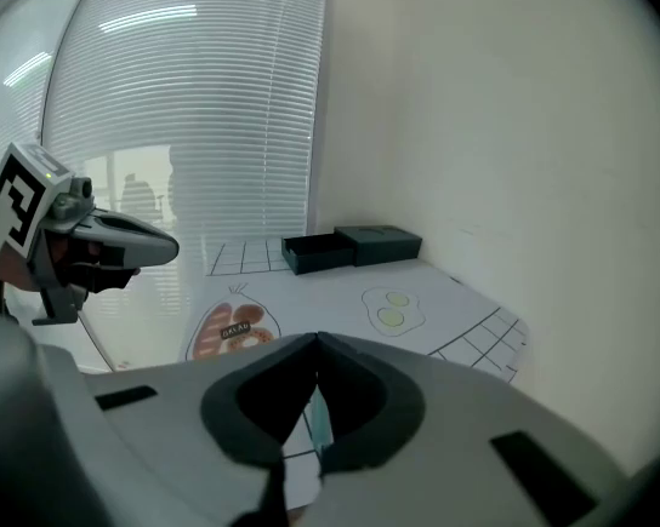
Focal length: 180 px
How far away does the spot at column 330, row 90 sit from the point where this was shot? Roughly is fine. 45 cm
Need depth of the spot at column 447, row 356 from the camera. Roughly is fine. 23 cm
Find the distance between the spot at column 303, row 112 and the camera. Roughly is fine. 48 cm
